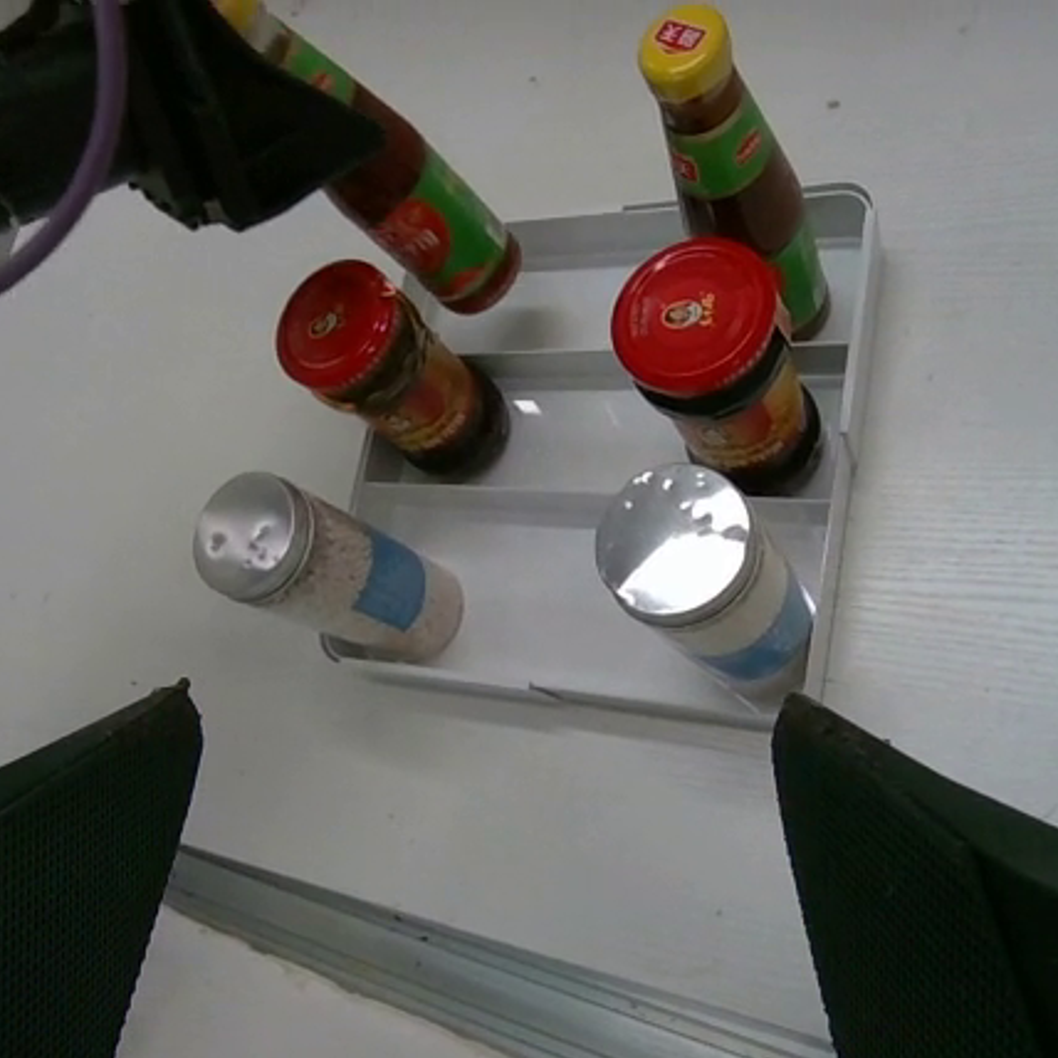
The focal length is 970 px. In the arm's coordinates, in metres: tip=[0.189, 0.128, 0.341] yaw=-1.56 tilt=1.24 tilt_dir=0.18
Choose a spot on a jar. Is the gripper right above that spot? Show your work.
Jar: at (740, 191)
Spot straight below the gripper: (835, 847)
Gap right in the image ≈ 0.007 m, after correcting for the viewing angle (in raw pixels, the point is left of the landing spot)
Gap up in the image ≈ 0.250 m
Image right, in the arm's axes = (cos(yaw), sin(yaw)) = (cos(-1.56), sin(-1.56)) = (0.011, -1.000)
Image up, in the arm's axes = (-sin(yaw), cos(yaw)) = (1.000, 0.011)
Move = gap right × image right + gap up × image up = 0.007 × (0.011, -1.000) + 0.250 × (1.000, 0.011) = (0.250, -0.004) m
New position = tip + move = (0.189, 0.128) + (0.250, -0.004) = (0.439, 0.124) m
Length of the move = √(0.250² + (-0.004)²) = 0.250 m
Lined up (within 0.02 m)? 0.250 ≥ 0.02, so no
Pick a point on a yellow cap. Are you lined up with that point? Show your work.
Yellow cap: at (685, 45)
Spot straight below the gripper: (835, 847)
Gap right in the image ≈ 0.005 m, after correcting for the viewing angle (in raw pixels, the point is left of the landing spot)
Gap up in the image ≈ 0.262 m
Image right, in the arm's axes = (cos(yaw), sin(yaw)) = (cos(-1.56), sin(-1.56)) = (0.011, -1.000)
Image up, in the arm's axes = (-sin(yaw), cos(yaw)) = (1.000, 0.011)
Move = gap right × image right + gap up × image up = 0.005 × (0.011, -1.000) + 0.262 × (1.000, 0.011) = (0.262, -0.002) m
New position = tip + move = (0.189, 0.128) + (0.262, -0.002) = (0.451, 0.126) m
Length of the move = √(0.262² + (-0.002)²) = 0.262 m
Lined up (within 0.02 m)? 0.262 ≥ 0.02, so no
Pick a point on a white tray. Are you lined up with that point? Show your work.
White tray: at (542, 636)
Spot straight below the gripper: (835, 847)
Gap right in the image ≈ -0.141 m
Gap up in the image ≈ 0.114 m
Image right, in the arm's axes = (cos(yaw), sin(yaw)) = (cos(-1.56), sin(-1.56)) = (0.011, -1.000)
Image up, in the arm's axes = (-sin(yaw), cos(yaw)) = (1.000, 0.011)
Move = gap right × image right + gap up × image up = -0.141 × (0.011, -1.000) + 0.114 × (1.000, 0.011) = (0.112, 0.142) m
New position = tip + move = (0.189, 0.128) + (0.112, 0.142) = (0.301, 0.270) m
Length of the move = √(0.112² + 0.142²) = 0.181 m
Lined up (within 0.02 m)? 0.181 ≥ 0.02, so no
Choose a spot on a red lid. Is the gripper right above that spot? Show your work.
Red lid: at (698, 310)
Spot straight below the gripper: (835, 847)
Gap right in the image ≈ -0.011 m
Gap up in the image ≈ 0.193 m
Image right, in the arm's axes = (cos(yaw), sin(yaw)) = (cos(-1.56), sin(-1.56)) = (0.011, -1.000)
Image up, in the arm's axes = (-sin(yaw), cos(yaw)) = (1.000, 0.011)
Move = gap right × image right + gap up × image up = -0.011 × (0.011, -1.000) + 0.193 × (1.000, 0.011) = (0.193, 0.013) m
New position = tip + move = (0.189, 0.128) + (0.193, 0.013) = (0.382, 0.141) m
Length of the move = √(0.193² + 0.013²) = 0.193 m
Lined up (within 0.02 m)? 0.193 ≥ 0.02, so no
